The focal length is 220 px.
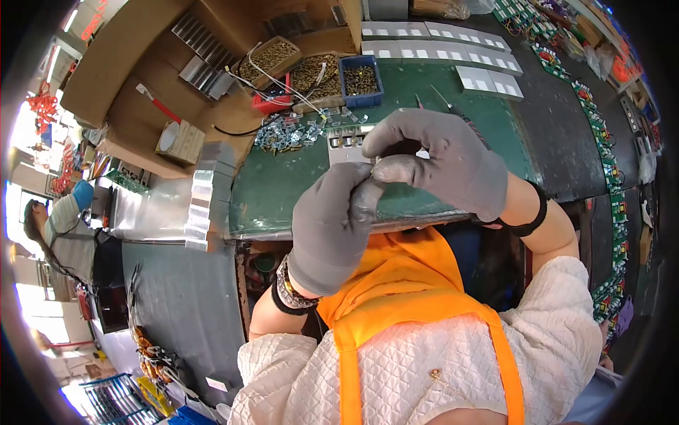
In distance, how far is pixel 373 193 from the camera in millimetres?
183

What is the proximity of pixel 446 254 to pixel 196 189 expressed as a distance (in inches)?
26.03

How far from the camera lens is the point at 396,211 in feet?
1.425

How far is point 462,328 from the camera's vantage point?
18.9 centimetres

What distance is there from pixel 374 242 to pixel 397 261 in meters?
0.100

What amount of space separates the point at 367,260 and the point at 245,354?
0.401 m

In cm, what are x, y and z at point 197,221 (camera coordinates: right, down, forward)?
(-33.9, 4.0, 43.7)

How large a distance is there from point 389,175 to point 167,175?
0.737 metres

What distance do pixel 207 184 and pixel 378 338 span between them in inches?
18.60

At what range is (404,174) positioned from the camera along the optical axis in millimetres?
166

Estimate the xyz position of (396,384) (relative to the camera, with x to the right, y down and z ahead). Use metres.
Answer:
(0.053, 0.167, 0.145)

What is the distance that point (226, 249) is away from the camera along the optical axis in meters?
0.493

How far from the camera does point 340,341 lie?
223mm

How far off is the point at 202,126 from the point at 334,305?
0.665 metres

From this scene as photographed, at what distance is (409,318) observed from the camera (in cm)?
20.6

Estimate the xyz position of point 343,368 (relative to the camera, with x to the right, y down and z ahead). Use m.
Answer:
(0.004, 0.173, 0.183)

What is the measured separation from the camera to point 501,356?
137 millimetres

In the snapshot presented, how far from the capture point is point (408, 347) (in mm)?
185
